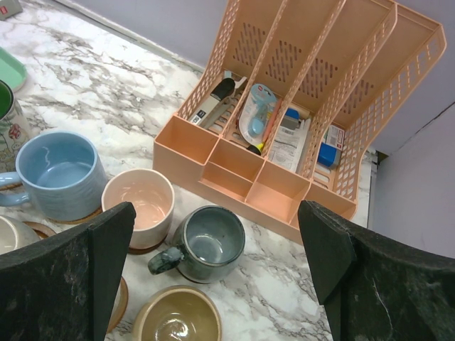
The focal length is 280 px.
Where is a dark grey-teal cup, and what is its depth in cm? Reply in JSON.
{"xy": [206, 251], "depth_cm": 41.9}
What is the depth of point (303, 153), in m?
0.56
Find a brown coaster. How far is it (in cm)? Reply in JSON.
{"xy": [43, 231], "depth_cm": 37.6}
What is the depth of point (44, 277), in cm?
7.5
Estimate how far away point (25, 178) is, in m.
0.33
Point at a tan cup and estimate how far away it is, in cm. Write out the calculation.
Position in the image: (144, 187)
Edges: (120, 173), (165, 236)
Apparent size = sqrt((165 - 120)**2 + (236 - 173)**2) = 77 px
True size ~ 10.5 cm
Depth = focal length * true size / apparent size = 280 * 10.5 / 77 = 38.2 cm
